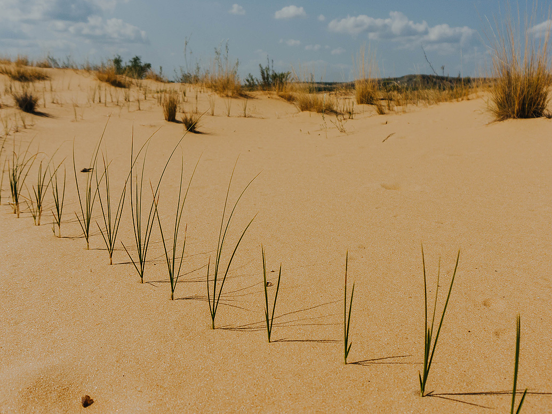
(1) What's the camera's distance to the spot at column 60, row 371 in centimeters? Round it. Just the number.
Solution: 100
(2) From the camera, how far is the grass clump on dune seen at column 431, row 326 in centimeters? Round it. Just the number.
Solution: 98
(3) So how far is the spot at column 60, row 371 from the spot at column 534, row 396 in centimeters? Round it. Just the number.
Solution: 89
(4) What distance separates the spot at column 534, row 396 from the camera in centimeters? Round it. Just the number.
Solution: 91
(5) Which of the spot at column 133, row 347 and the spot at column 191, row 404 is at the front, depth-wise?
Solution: spot at column 191, row 404
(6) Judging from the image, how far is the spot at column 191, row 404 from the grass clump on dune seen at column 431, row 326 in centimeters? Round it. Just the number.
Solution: 48
